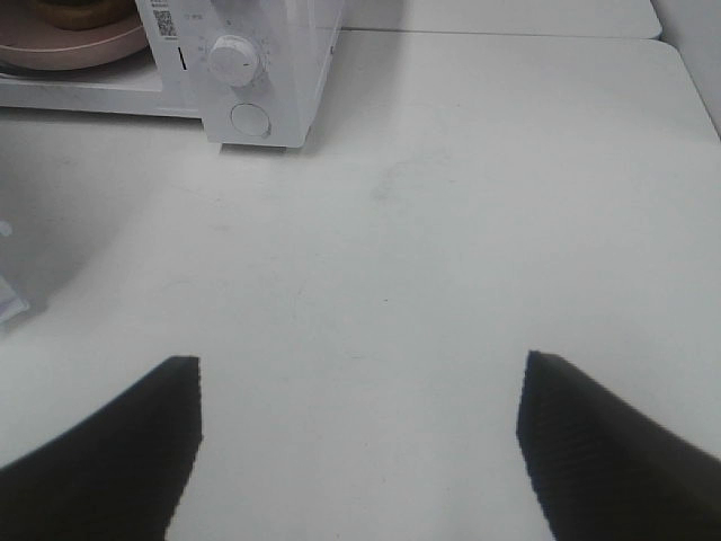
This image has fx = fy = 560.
Should the hand be moved left or right to match up with the microwave near (265, 67)? -> Left.
In the gripper frame, how far must I translate up or down so I'm aligned with the microwave near (265, 67)? -> Up 47 mm.
Would moving the gripper 200 mm in its pointing direction leave it still before the microwave near (265, 67)? (Y/N) -> Y.
